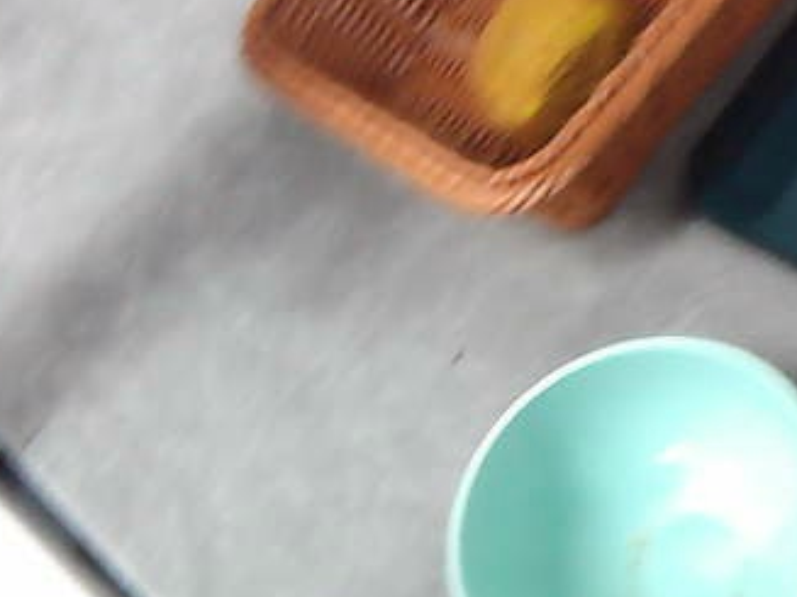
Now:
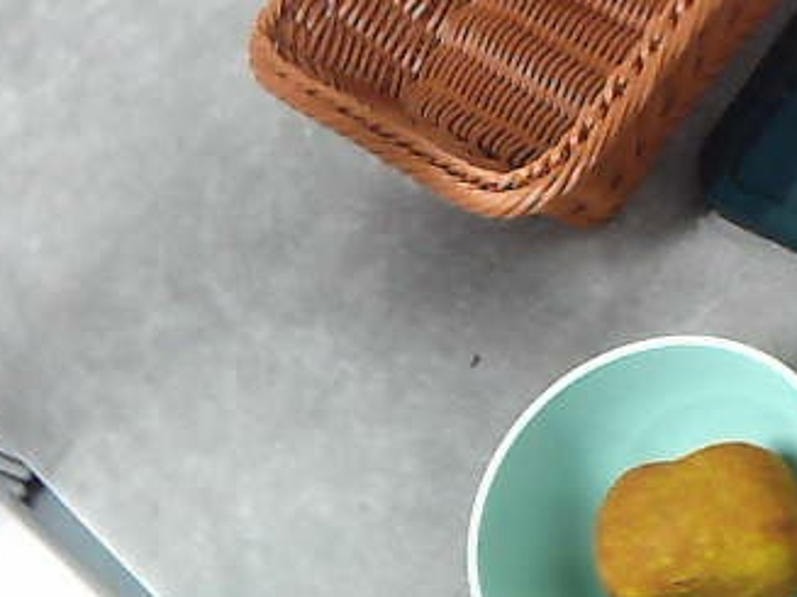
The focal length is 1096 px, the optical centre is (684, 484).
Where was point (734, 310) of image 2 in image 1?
[720, 317]
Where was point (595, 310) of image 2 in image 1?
[582, 310]
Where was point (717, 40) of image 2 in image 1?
[711, 49]
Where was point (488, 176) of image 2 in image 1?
[477, 174]
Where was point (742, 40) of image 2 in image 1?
[737, 50]
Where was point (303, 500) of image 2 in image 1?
[279, 489]
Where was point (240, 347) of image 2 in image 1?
[221, 333]
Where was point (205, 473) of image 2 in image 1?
[181, 458]
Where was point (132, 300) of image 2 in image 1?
[113, 282]
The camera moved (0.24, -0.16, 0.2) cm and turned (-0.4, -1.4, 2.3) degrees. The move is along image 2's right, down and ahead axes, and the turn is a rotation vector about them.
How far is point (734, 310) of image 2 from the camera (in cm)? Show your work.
In image 1: (720, 317)
Lens distortion: small
Without the rotation = (720, 317) rotated by (0.4, 1.4, -2.3) degrees = (740, 307)
Shift in x = 740 - 734 = 6 px, too small to triangulate
Estimated depth ≈ 40.1 cm
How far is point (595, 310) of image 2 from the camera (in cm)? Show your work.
In image 1: (582, 310)
Lens distortion: small
Without the rotation = (582, 310) rotated by (0.4, 1.4, -2.3) degrees = (602, 306)
Shift in x = 602 - 595 = 7 px, too small to triangulate
Estimated depth ≈ 42.3 cm
